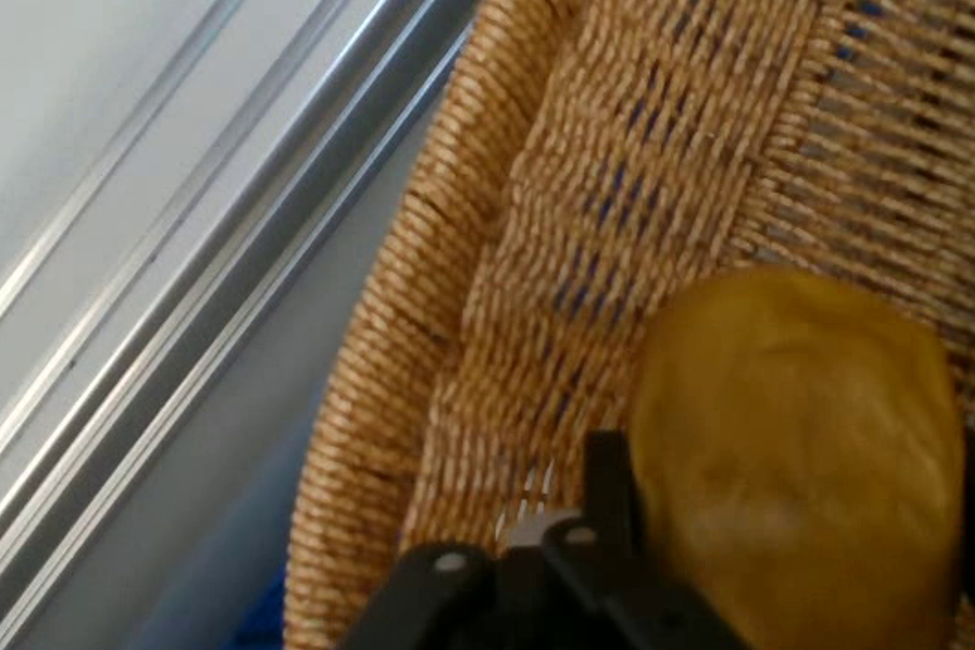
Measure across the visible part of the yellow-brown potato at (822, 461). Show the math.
Actual size: about 4.7 cm
Opposite edges: (632, 461), (964, 461)
Apparent size = 964 - 632 = 332 px
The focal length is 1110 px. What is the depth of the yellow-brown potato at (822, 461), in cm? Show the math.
Distance from the camera = focal length * actual size / apparent size = 1110 * 4.7 / 332 = 15.7 cm
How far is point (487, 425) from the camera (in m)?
0.223
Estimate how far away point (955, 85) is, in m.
0.240
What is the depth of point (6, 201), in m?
0.351
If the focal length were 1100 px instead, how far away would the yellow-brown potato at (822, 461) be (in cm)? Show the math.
Distance from the camera = focal length * actual size / apparent size = 1100 * 4.7 / 332 = 15.6 cm
